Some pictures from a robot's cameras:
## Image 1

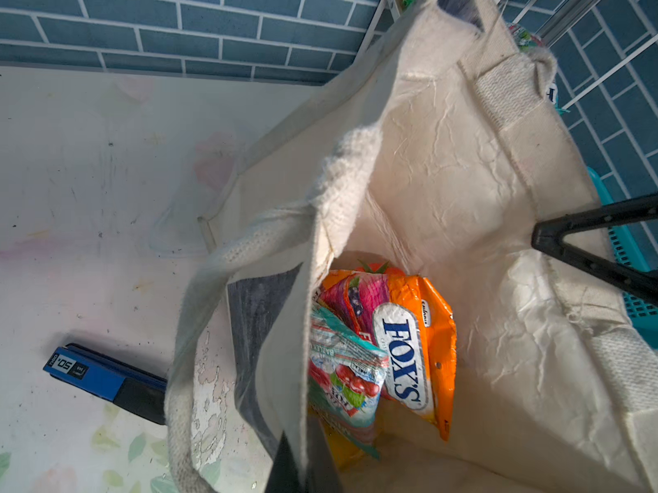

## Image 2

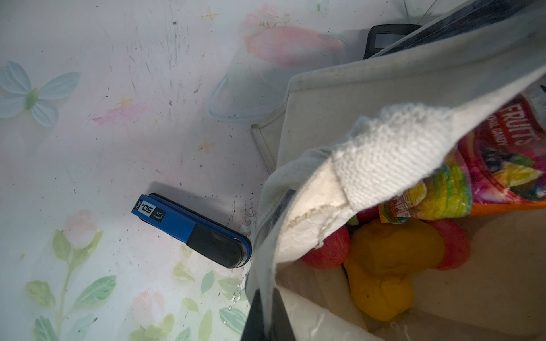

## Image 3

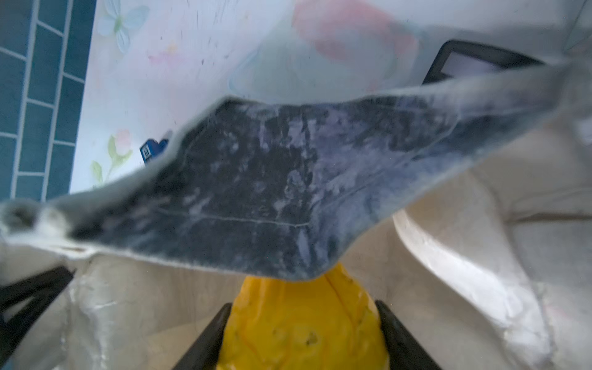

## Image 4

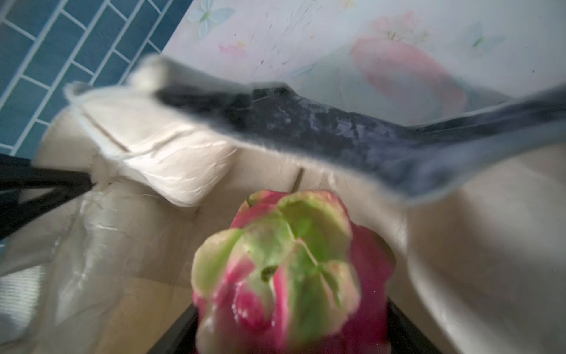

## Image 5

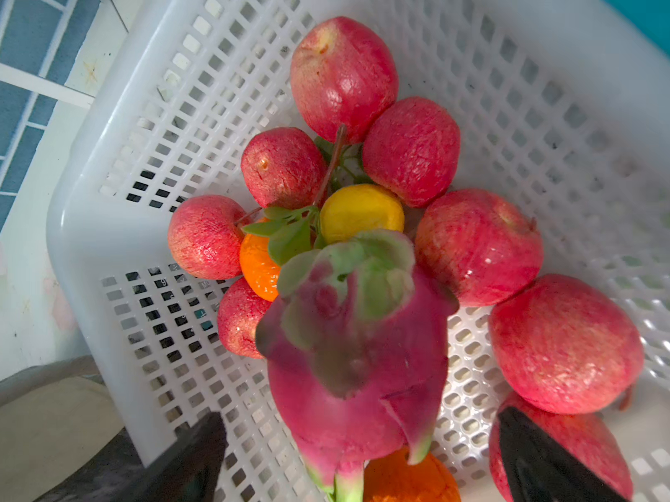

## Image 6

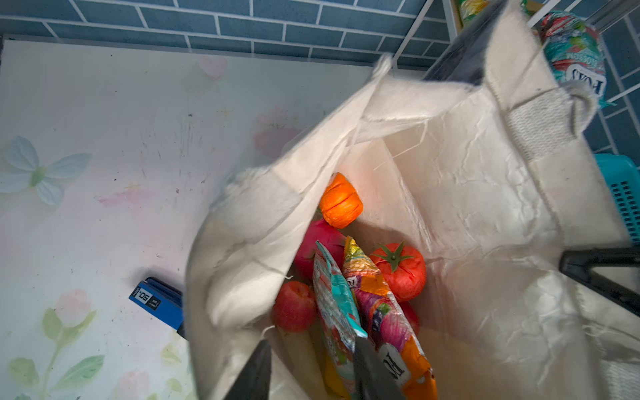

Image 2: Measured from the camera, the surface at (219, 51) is 12.5 in away.
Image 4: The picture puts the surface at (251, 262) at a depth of 2.5 in.
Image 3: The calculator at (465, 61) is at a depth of 8.4 in.
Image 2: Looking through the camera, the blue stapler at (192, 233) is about 8.5 in away.
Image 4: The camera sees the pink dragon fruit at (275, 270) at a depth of 2.4 in.
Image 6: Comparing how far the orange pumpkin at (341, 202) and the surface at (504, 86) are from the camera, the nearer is the surface at (504, 86).
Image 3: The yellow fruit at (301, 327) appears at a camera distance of 2.6 in.
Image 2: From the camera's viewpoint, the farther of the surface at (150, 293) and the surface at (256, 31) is the surface at (256, 31).
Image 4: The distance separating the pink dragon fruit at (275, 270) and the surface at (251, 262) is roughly 0.3 in.
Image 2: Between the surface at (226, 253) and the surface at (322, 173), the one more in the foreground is the surface at (322, 173).
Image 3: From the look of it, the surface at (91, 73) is 15.4 in from the camera.
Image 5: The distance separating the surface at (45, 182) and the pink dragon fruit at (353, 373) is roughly 20.6 in.
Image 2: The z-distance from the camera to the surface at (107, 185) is 10.4 in.
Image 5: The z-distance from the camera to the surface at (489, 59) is 4.1 in.
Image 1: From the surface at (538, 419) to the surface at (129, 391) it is 14.1 in.
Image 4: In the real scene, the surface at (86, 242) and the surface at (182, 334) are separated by 5.6 in, point to point.
